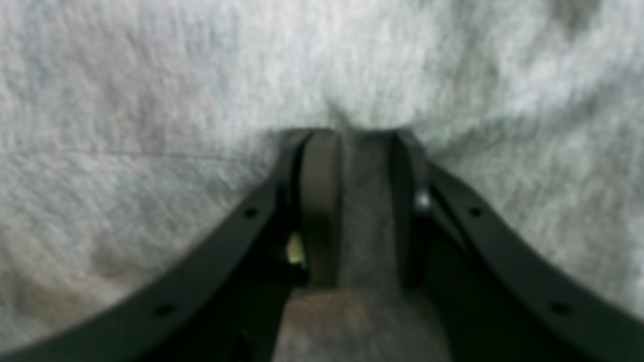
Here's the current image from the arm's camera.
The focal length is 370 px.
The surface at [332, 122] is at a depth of 0.106 meters.
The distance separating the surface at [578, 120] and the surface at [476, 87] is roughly 0.029 meters.
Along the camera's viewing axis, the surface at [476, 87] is 0.095 meters out.
